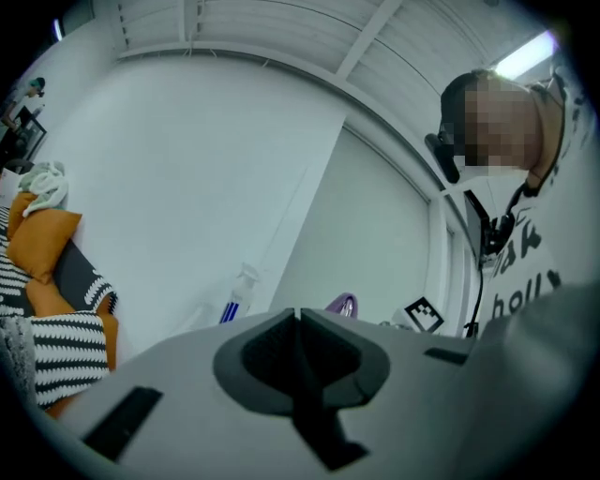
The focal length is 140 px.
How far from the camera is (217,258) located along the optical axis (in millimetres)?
494

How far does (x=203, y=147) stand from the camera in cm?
54.4

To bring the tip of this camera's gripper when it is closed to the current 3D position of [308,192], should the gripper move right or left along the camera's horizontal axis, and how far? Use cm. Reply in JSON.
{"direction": "right", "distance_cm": 4.2}

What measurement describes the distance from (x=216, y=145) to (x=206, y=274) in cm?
60.7

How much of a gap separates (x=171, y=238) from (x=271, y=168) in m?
0.54

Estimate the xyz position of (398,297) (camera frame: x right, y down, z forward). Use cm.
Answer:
(86.8, 50.0, 102.9)

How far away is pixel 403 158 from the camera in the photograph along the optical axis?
122.6 cm

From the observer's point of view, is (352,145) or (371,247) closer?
(371,247)

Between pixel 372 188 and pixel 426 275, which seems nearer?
pixel 372 188

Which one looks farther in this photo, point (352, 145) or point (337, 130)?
point (352, 145)

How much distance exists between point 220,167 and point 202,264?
0.44 metres

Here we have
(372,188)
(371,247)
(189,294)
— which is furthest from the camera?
(372,188)

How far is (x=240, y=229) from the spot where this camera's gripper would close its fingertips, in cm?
50.5

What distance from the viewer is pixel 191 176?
50.7 centimetres

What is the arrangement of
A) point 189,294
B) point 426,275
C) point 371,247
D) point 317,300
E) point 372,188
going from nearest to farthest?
point 189,294 < point 317,300 < point 371,247 < point 372,188 < point 426,275

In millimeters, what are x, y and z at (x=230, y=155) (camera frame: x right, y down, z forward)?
(-329, -409, 582)

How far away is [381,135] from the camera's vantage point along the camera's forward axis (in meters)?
1.12

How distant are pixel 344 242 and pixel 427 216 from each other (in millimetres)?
1485

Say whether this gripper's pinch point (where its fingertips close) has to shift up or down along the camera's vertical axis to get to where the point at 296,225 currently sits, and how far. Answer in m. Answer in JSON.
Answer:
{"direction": "up", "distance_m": 0.119}

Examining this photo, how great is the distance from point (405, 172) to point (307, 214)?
1.46 m

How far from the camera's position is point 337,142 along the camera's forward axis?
108.3 cm

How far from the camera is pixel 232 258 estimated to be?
1.681 feet

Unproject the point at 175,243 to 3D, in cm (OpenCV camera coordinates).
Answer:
(-47.7, 1.2, 44.8)

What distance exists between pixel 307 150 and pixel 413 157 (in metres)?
1.45

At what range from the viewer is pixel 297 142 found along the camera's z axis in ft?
2.38

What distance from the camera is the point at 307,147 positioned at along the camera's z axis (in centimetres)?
73.9

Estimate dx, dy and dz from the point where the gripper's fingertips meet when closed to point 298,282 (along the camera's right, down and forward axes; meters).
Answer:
(-0.009, 0.183, 0.655)
